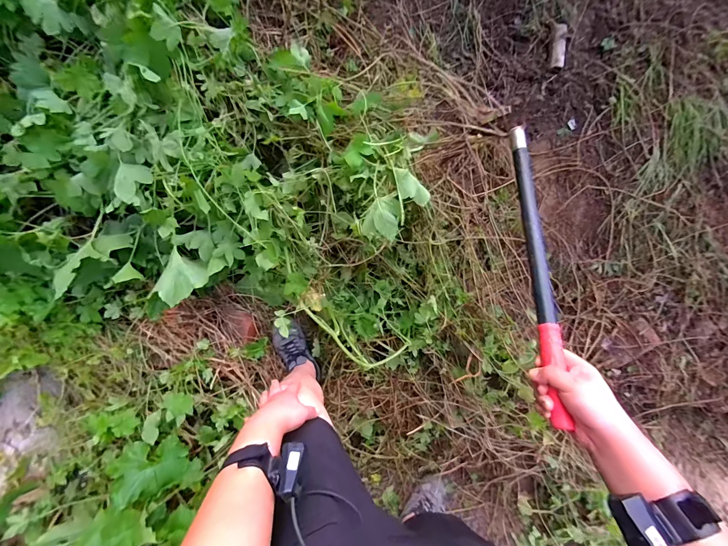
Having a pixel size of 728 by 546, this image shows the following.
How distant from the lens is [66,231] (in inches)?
41.89

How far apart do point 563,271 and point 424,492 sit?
3.032ft

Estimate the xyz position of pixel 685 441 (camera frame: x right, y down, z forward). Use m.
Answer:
(1.226, 0.640, 1.221)

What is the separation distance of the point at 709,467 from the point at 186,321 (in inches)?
76.80

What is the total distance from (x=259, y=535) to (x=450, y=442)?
2.982 feet

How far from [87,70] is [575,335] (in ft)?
5.693

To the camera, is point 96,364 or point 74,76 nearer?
point 74,76

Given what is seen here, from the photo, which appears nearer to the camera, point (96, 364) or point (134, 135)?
point (134, 135)

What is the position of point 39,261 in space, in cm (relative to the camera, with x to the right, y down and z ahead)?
(-91.1, -3.1, 90.1)

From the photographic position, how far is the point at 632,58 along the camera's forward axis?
3.707 ft

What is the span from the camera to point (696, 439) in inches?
48.20

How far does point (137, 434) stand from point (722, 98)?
2252 mm

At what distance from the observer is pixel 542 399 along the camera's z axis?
1.411 feet

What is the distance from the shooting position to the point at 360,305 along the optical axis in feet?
3.289

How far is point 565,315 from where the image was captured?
115.9 centimetres

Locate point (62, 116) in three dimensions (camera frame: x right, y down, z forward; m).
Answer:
(-0.840, -0.436, 0.895)

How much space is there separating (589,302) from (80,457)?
1.809m

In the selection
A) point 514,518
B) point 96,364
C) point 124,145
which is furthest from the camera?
point 514,518

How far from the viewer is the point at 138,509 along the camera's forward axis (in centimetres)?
88.1

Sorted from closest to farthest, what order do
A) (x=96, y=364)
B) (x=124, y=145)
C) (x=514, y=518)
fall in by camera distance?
1. (x=124, y=145)
2. (x=96, y=364)
3. (x=514, y=518)

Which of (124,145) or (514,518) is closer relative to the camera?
(124,145)

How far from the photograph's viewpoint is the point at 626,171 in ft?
3.648

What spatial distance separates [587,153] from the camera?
111.0cm
